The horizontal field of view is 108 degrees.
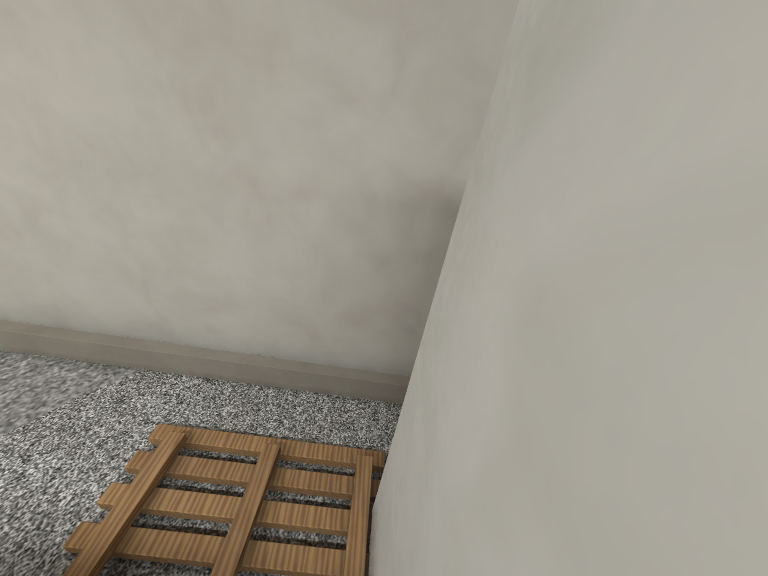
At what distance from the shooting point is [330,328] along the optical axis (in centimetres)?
182.7

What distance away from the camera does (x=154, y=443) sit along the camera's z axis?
56.31 inches

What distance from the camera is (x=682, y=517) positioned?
0.425 feet

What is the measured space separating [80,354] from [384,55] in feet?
7.88

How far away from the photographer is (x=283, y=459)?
1.46 meters

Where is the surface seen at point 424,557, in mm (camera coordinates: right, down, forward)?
(69, 456, 477)

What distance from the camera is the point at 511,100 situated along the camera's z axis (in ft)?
1.32

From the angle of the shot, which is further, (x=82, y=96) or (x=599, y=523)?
(x=82, y=96)

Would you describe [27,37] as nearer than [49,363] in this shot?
Yes

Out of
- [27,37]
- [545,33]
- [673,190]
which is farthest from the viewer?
[27,37]

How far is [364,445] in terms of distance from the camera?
5.247 feet

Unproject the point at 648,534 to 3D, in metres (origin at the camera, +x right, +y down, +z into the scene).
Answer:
(0.134, 0.125, 0.142)

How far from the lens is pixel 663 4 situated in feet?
0.59

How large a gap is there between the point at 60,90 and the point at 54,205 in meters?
0.60

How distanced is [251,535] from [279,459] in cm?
31.1

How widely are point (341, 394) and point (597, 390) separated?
1.83m

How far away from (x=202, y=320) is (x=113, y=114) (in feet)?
3.75

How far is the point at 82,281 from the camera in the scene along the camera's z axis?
5.632 feet

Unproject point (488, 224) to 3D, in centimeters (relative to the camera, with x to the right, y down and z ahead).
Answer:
(15.5, -9.4, 41.7)

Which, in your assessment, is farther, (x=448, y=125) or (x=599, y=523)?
(x=448, y=125)

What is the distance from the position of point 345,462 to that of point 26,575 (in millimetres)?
1180

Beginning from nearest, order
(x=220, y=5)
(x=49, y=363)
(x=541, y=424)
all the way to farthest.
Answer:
1. (x=541, y=424)
2. (x=220, y=5)
3. (x=49, y=363)

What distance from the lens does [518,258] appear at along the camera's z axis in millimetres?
314
